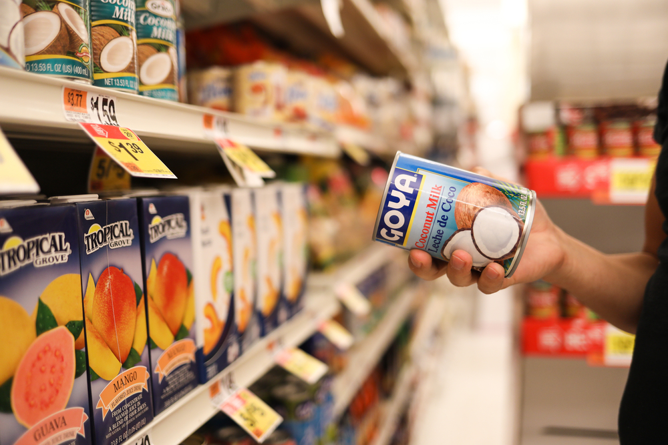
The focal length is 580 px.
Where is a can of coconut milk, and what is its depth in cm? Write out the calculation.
Position in the image: (455, 213)
Endpoints: (383, 197), (530, 230)
Apparent size = sqrt((530 - 383)^2 + (230 - 197)^2) = 151 px
Physical size: about 11.6 cm
Depth = focal length * physical size / apparent size = 580 * 11.6 / 151 = 44.6 cm
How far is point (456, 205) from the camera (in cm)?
43.8
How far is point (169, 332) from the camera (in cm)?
45.1
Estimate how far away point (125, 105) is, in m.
0.41
